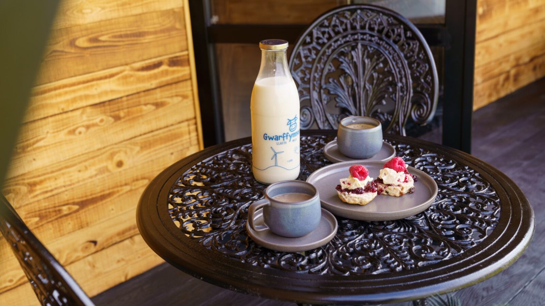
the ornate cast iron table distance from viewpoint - 1.27 m.
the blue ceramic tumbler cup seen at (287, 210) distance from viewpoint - 1.23 m.
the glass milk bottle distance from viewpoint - 1.42 m.
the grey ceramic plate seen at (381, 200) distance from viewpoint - 1.37 m.
